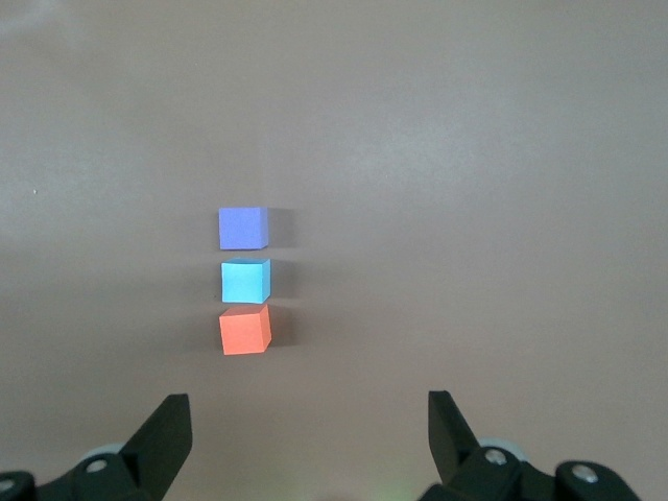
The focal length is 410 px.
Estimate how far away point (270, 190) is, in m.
0.633
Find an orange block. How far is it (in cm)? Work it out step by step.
Pixel: (244, 324)
Edges: (243, 306), (247, 353)
Apparent size = √((247 - 243)² + (353 - 306)²) = 47 px
Real size ≈ 7.1 cm
Depth = focal length · real size / apparent size = 410 · 7.1 / 47 = 61.9 cm
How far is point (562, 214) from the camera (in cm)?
62.0
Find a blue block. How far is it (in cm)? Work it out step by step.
Pixel: (246, 277)
Edges: (245, 259), (245, 302)
Apparent size = 302 - 259 = 43 px
Real size ≈ 6.3 cm
Depth = focal length · real size / apparent size = 410 · 6.3 / 43 = 60.1 cm
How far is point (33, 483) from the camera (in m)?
0.103
